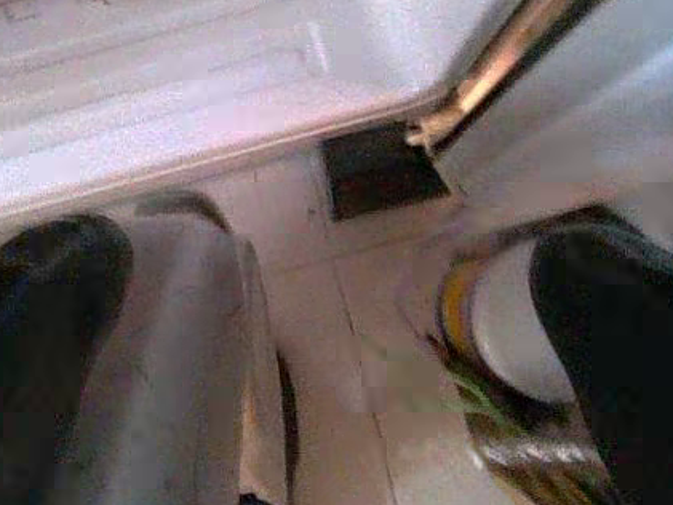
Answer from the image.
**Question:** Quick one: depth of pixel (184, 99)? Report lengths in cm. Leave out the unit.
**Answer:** 41.1

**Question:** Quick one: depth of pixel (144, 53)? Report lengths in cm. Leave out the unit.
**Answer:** 40.8

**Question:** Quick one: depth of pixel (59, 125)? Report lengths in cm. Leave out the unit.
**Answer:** 41.0

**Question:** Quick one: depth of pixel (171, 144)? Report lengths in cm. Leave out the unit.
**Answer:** 41.4

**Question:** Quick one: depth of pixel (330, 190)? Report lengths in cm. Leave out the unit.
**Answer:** 52.2

